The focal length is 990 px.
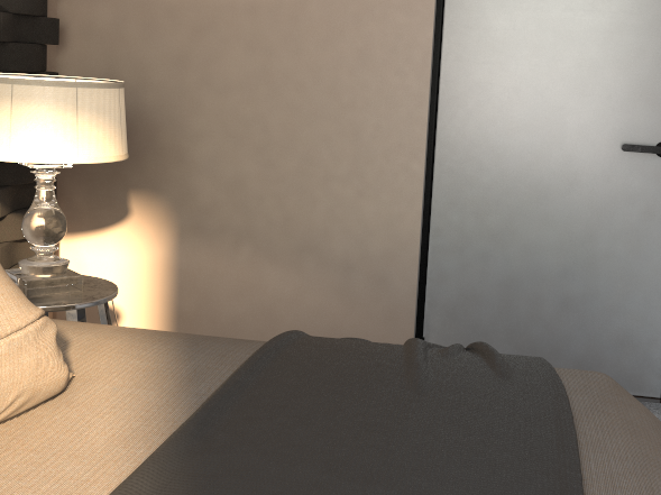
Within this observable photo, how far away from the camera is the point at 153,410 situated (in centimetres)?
169

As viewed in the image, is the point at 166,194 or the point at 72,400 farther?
the point at 166,194

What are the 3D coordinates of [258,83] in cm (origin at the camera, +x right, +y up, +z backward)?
(-27, 63, -383)

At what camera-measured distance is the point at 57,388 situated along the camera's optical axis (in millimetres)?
1692

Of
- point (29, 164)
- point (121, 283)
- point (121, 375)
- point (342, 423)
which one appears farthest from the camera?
point (121, 283)

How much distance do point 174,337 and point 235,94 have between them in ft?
6.15

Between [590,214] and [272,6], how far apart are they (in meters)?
1.45

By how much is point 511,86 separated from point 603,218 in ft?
2.00

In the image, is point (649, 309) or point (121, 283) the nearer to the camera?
point (649, 309)

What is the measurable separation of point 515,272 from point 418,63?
884mm

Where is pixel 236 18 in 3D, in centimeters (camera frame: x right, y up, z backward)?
(-36, 87, -380)

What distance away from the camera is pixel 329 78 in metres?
3.76

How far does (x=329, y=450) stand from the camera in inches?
58.8

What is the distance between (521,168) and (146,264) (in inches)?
60.5

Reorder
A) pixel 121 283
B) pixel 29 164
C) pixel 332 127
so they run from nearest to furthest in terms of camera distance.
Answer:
pixel 29 164
pixel 332 127
pixel 121 283

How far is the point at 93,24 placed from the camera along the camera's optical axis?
3.94 m

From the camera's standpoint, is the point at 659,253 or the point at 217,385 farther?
the point at 659,253

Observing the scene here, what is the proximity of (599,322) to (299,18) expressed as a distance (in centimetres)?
164

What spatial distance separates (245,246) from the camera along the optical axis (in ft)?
13.0

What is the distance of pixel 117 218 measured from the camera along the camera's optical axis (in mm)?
4054

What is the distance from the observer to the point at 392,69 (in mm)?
3700

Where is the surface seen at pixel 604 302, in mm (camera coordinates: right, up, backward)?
(1049, -214, -3714)

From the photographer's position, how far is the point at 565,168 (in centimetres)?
366
